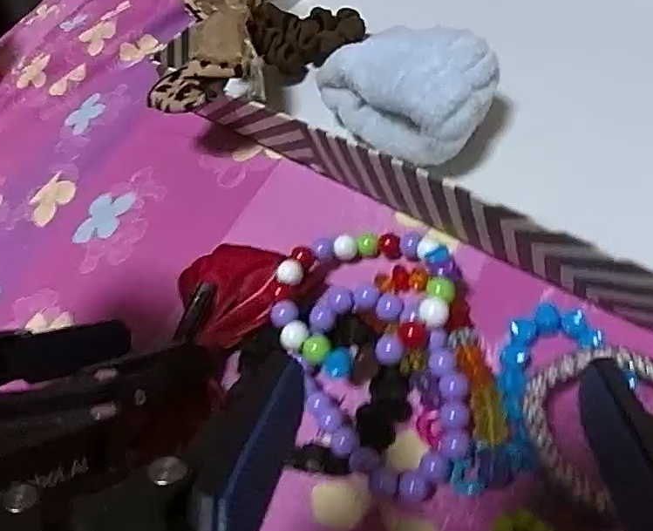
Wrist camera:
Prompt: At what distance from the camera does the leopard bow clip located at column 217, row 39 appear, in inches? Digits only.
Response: 9.6

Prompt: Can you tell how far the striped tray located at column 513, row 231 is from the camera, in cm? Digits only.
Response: 16.6

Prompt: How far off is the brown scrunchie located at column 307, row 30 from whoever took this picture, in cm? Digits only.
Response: 28.0

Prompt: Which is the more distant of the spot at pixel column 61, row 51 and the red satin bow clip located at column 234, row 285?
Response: spot at pixel column 61, row 51

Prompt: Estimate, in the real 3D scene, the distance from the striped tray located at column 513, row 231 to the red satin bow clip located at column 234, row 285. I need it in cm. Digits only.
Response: 10.5

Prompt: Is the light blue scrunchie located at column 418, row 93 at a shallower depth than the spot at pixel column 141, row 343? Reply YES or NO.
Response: YES

